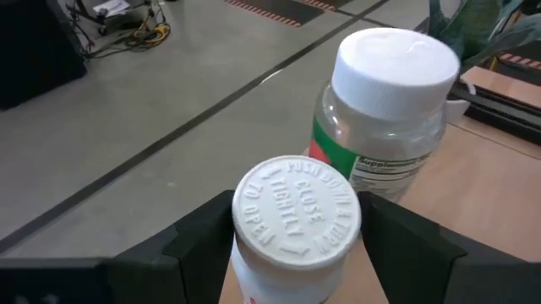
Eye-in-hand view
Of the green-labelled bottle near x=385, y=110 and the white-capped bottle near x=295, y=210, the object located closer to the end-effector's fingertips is the white-capped bottle.
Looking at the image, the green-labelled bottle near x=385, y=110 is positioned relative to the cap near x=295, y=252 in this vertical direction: up.
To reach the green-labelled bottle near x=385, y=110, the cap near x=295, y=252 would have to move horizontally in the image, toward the right.
